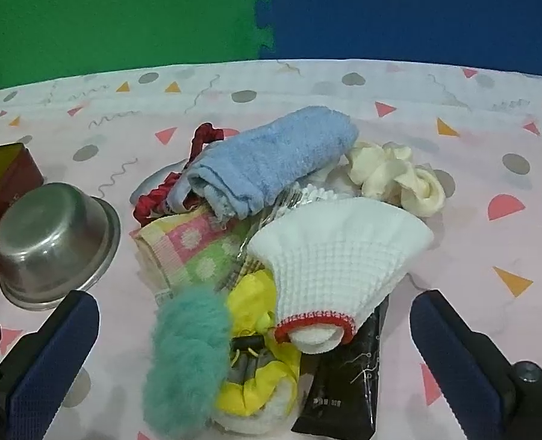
distance from camera to the steel bowl at (55, 244):
24.6 centimeters
the blue towel at (275, 156) depth (from camera):
23.4 centimeters
the yellow cloth at (254, 349) depth value:
18.8 centimeters
the cream scrunchie at (395, 177) distance from lens:
24.7 centimeters
depth of the point at (167, 310):
18.7 centimeters
proximity winner the white knitted glove at (335, 259) vs the folded pastel cloth at (197, 253):
the white knitted glove
the fluffy teal scrunchie at (188, 364) camera depth:
15.5 centimeters
depth reading for the black packet at (344, 385):
17.9 centimeters
